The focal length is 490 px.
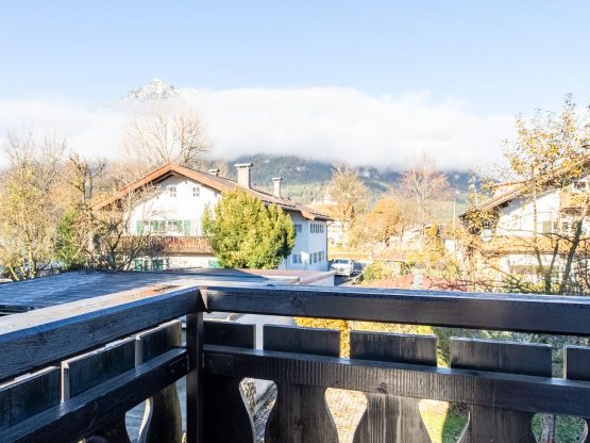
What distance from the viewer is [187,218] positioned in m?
19.7

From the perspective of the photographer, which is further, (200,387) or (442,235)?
(442,235)

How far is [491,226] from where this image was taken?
855cm

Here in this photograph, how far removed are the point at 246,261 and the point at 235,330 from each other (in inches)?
582

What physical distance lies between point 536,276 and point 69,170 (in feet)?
43.2

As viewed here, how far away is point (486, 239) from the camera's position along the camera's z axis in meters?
8.46

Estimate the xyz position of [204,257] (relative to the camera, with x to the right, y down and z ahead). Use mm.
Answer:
(-3421, 1344, 18310)

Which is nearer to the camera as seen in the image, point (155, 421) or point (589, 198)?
point (155, 421)

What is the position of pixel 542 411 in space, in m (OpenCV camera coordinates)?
(0.49, 0.38, 1.00)

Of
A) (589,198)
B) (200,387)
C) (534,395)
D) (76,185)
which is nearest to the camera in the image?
(534,395)

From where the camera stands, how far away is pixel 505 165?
869 cm

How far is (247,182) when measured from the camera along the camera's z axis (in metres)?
22.4

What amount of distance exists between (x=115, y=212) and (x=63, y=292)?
24.3 ft

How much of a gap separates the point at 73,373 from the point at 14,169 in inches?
577

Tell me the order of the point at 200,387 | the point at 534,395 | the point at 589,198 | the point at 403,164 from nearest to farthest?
the point at 534,395, the point at 200,387, the point at 589,198, the point at 403,164

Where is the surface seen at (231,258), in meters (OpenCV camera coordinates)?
(-2.12, 1.21, 16.04)

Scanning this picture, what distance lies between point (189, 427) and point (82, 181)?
15.1 m

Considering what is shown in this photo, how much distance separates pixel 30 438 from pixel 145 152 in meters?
24.0

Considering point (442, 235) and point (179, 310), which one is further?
point (442, 235)

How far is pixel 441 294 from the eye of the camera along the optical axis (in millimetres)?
1134

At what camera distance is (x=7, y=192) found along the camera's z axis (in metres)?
13.0

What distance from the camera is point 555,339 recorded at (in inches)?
254

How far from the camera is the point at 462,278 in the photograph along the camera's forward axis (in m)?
8.42
